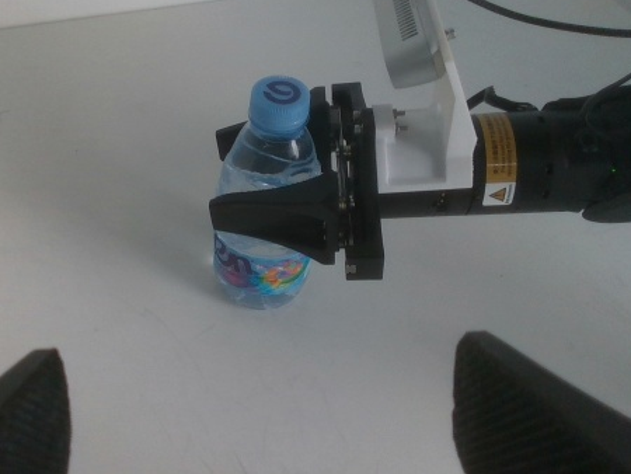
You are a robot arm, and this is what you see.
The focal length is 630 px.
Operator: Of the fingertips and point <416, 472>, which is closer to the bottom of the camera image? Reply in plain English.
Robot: Point <416, 472> is nearer the bottom of the camera image than the fingertips.
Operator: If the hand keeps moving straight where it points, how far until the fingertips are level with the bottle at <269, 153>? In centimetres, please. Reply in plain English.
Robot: The forward offset of the bottle at <269, 153> from the gripper's fingertips along the gripper's pointing direction is 21.9cm.
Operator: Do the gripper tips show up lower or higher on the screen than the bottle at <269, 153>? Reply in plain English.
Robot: In the 2D image, the gripper tips appear lower than the bottle at <269, 153>.
